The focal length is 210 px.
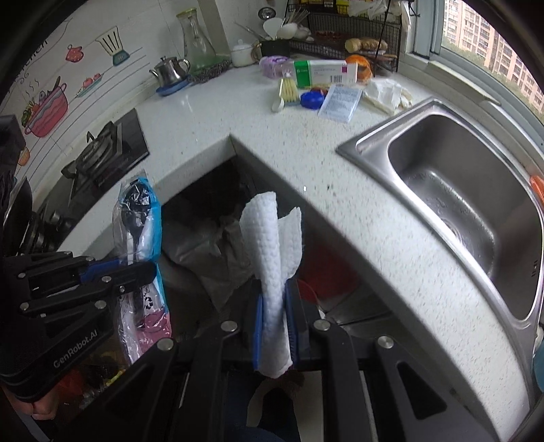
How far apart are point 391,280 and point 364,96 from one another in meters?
0.332

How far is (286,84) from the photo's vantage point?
324mm

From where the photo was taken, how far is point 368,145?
0.835 feet

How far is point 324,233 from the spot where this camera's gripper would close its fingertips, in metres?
0.119

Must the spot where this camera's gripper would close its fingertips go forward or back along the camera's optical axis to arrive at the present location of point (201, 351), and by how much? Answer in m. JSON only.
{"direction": "back", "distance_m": 0.068}

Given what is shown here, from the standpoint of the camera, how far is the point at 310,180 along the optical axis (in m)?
0.237

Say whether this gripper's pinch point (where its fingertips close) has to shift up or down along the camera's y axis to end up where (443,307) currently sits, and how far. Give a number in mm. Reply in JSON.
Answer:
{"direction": "down", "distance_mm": 39}

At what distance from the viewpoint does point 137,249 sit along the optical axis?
0.431 feet

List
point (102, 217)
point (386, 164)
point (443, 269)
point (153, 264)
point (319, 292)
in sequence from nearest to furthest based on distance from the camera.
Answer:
point (153, 264) < point (443, 269) < point (386, 164) < point (102, 217) < point (319, 292)

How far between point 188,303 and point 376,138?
0.781 metres

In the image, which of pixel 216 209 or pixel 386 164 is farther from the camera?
pixel 216 209

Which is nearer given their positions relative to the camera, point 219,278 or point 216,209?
point 216,209

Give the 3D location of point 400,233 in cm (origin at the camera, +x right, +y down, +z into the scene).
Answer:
(13.4, 0.1, 18.9)

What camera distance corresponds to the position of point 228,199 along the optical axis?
27.09 inches

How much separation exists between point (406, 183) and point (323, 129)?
0.971 ft

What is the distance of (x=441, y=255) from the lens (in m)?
0.169

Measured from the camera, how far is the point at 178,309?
2.264 ft

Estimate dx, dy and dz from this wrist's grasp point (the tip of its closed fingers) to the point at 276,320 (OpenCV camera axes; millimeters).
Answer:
(0, 11, -26)

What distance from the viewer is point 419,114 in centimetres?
29.0

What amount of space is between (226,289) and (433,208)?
0.786 m

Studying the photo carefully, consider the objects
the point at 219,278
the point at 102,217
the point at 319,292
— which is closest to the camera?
the point at 102,217

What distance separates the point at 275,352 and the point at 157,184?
0.970ft

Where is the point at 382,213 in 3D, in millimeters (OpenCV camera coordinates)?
(119, -21, 203)

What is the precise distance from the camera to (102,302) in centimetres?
8.0

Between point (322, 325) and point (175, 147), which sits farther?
point (175, 147)

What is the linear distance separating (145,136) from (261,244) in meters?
0.444

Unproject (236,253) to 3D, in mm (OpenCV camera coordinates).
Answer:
(-154, 87, 834)
